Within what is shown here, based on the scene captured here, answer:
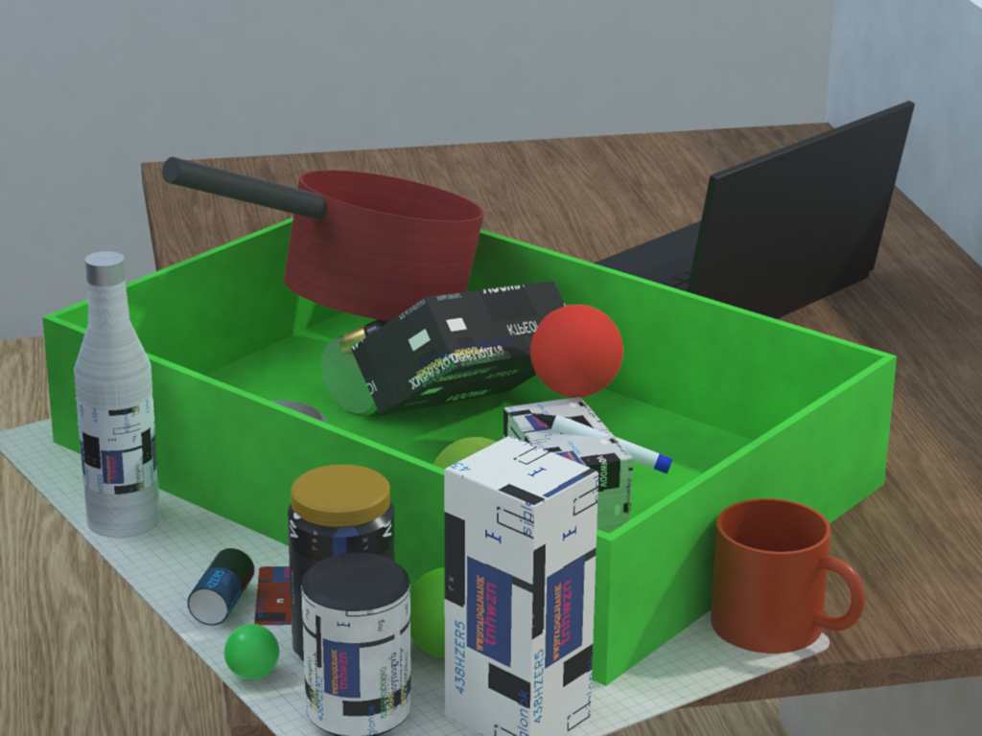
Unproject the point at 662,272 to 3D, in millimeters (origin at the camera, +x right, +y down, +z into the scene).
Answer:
(177, -98, 2230)

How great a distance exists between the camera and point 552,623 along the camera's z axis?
4.747 ft

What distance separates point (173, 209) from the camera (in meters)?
2.416

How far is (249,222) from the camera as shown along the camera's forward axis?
93.74 inches

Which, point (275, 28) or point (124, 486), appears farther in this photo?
point (275, 28)

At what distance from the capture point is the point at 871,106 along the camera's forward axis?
2562 millimetres

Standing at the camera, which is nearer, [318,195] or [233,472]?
[233,472]

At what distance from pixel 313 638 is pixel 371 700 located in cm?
5.9

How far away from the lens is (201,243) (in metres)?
2.324

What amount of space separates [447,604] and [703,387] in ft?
1.682

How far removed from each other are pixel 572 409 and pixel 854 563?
0.264 m

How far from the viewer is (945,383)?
2.023 meters

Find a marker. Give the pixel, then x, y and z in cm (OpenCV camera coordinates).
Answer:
(588, 431), at (7.9, 5.2, 175.3)

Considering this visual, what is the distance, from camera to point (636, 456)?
1.749 m

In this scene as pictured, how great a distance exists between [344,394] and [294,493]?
411 mm

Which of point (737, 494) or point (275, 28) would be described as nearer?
point (737, 494)

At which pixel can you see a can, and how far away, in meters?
(357, 644), 1.457 meters

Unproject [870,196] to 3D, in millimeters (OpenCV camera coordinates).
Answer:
(381, -172, 2174)

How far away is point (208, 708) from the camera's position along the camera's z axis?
3.112m
